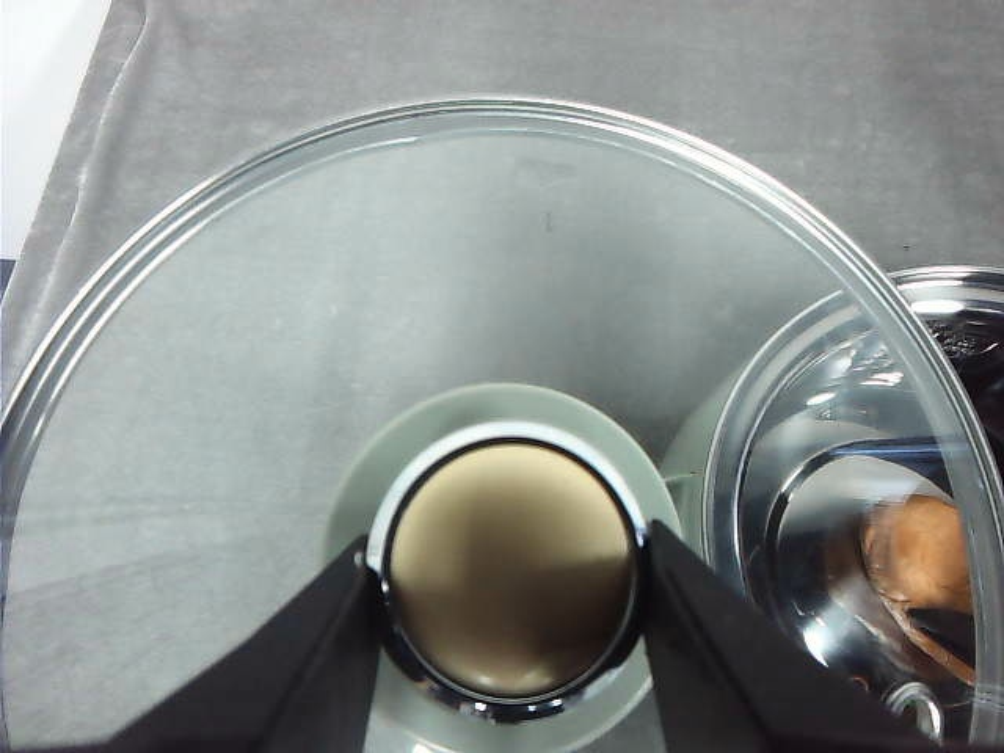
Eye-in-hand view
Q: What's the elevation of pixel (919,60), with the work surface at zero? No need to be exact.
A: Measured up from the work surface, pixel (919,60) is at 0 cm.
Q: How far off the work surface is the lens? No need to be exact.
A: The lens's height over the work surface is 41 cm.
